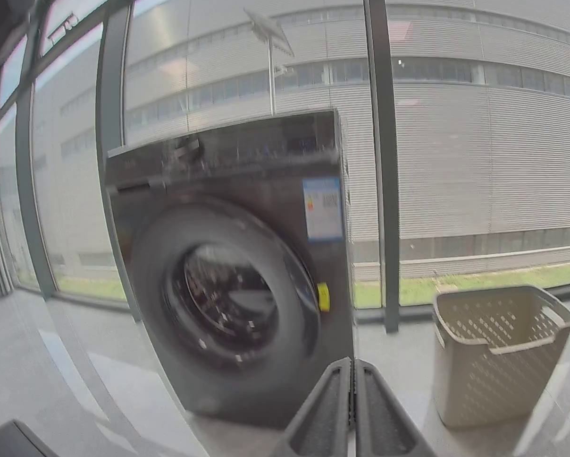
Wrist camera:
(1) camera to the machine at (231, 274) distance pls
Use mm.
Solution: The camera is 611 millimeters from the machine at (231, 274).
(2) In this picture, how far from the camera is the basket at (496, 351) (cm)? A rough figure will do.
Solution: Its depth is about 37 centimeters.
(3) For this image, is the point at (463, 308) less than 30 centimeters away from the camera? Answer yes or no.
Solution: No.
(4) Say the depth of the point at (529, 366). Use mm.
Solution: Looks like 351 millimeters.
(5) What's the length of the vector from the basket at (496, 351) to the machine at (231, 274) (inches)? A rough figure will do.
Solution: Looks like 26 inches.
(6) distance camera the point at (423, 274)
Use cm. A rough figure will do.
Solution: 101 centimeters or so.
